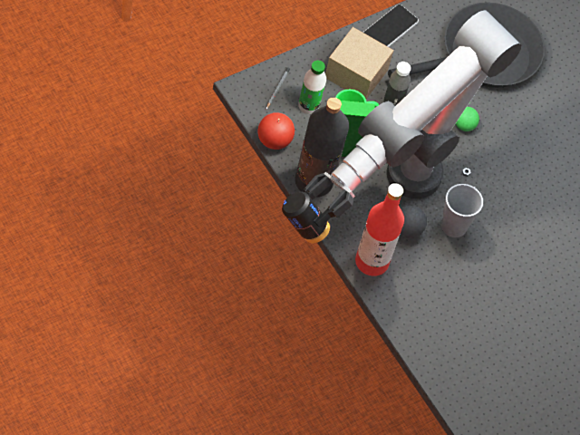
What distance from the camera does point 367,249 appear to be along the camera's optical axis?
4.16 meters

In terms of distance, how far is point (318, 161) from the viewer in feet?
13.76

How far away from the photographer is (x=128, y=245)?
5105 millimetres

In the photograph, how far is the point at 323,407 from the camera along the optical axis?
194.26 inches

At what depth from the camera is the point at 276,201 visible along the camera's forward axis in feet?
17.16

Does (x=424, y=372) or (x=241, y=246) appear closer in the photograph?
(x=424, y=372)

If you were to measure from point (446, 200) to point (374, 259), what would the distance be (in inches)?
8.25

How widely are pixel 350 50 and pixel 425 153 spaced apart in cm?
37.8

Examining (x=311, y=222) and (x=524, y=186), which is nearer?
(x=311, y=222)

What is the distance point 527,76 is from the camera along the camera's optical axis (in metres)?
4.51

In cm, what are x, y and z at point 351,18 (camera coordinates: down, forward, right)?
(-57.6, 557.8, 17.7)

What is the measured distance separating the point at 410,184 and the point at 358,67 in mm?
305

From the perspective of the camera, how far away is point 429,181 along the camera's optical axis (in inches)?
170.72

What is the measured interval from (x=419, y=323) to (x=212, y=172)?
1.22m

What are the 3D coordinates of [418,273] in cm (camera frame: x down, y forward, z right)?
(12.3, 425.2, 28.3)

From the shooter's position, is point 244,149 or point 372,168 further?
point 244,149

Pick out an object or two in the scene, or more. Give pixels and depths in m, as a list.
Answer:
- jar (304,217): 4.045 m

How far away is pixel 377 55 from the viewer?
4437 mm
